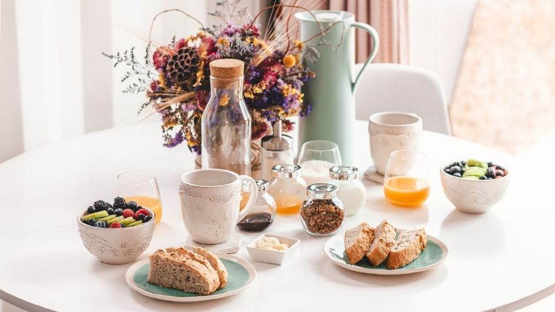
**how far is it the white bowl of berries @ (116, 230) to the mint green thermos @ (332, 78)**
Roughly 0.61m.

**Work out how far the textured ceramic bowl @ (116, 241) is from the green ceramic plate @ (231, 288).**
Roughly 0.20m.

**I'm curious how long the mint green thermos is.**
Roughly 0.30m.

**need width of the white ceramic mug @ (213, 203)**
Roughly 0.13m.

**0.094m: is the white bowl of berries @ (116, 230) wider than that?**
Yep.

**The length of the green ceramic plate @ (231, 288) is what?**
Roughly 0.19m.

